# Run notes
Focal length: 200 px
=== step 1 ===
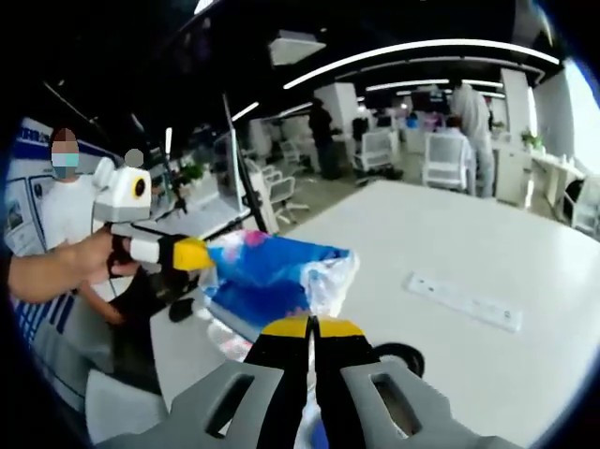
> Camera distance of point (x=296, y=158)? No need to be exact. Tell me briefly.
The depth of point (x=296, y=158) is 4.3 m.
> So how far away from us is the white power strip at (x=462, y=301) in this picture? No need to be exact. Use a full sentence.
The white power strip at (x=462, y=301) lies at roughly 0.3 m from the camera.
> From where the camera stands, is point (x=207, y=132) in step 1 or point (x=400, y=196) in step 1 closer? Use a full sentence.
From the camera's viewpoint, the closer of point (x=207, y=132) in step 1 and point (x=400, y=196) in step 1 is point (x=400, y=196) in step 1.
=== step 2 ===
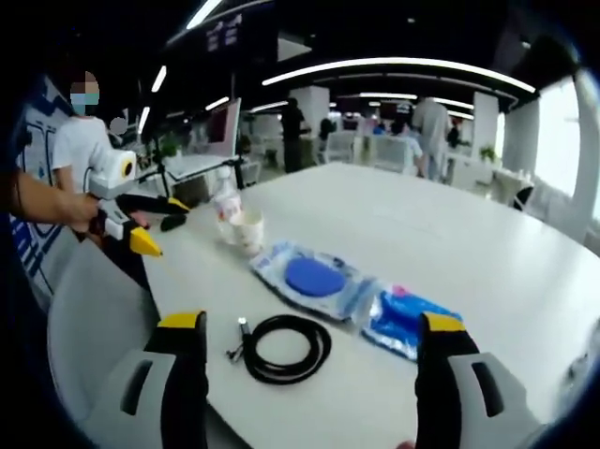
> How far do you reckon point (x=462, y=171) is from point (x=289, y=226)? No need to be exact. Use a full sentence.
The real-world distance between point (x=462, y=171) and point (x=289, y=226) is approximately 3.0 m.
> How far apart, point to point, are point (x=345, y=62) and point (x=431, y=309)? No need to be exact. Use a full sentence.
The real-world distance between point (x=345, y=62) and point (x=431, y=309) is approximately 4.7 m.
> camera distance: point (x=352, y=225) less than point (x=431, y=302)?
no
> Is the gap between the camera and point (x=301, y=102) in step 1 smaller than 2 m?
no
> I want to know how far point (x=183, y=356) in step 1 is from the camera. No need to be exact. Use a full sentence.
Point (x=183, y=356) in step 1 lies at roughly 0.3 m from the camera.
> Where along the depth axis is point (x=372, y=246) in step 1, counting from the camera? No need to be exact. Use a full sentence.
Relative to the camera, point (x=372, y=246) in step 1 sits at a depth of 0.5 m.
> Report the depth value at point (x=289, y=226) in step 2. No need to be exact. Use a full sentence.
Point (x=289, y=226) in step 2 lies at roughly 0.5 m from the camera.
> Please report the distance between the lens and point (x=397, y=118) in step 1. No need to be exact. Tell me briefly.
Point (x=397, y=118) in step 1 is at a depth of 3.1 m.
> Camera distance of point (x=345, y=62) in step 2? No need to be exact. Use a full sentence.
From the lens, point (x=345, y=62) in step 2 is about 3.1 m away.
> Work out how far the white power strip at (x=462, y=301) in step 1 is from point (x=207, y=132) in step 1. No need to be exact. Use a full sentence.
As the crow flies, the white power strip at (x=462, y=301) in step 1 to point (x=207, y=132) in step 1 is 4.7 m.
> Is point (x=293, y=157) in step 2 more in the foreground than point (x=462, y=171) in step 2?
no
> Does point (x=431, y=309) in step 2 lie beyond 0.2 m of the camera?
yes
